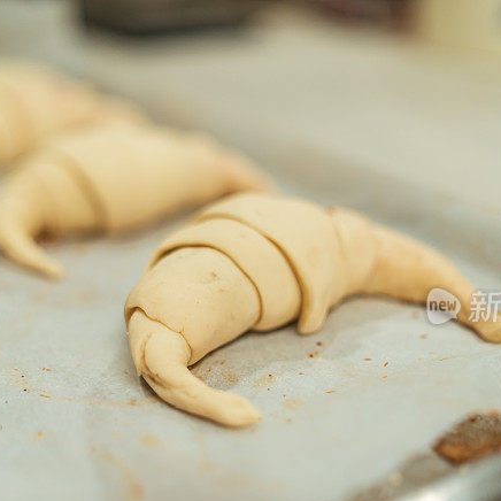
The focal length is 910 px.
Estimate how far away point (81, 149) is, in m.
0.362
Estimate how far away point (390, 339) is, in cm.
28.5
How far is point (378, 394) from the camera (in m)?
0.255
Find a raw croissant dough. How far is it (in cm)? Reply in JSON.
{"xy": [270, 287], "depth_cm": 27.5}
